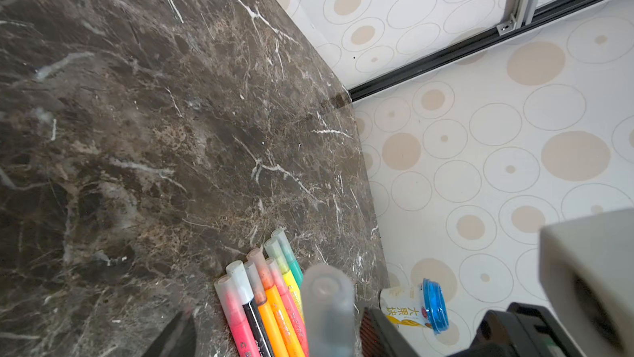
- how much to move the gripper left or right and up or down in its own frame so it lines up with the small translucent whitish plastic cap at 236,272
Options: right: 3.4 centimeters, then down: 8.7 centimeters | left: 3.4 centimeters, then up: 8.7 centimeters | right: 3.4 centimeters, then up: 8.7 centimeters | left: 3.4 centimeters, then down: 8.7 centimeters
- left: 3.4 centimeters, then down: 8.7 centimeters
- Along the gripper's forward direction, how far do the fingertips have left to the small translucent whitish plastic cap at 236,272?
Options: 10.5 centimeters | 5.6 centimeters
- 10.5 centimeters
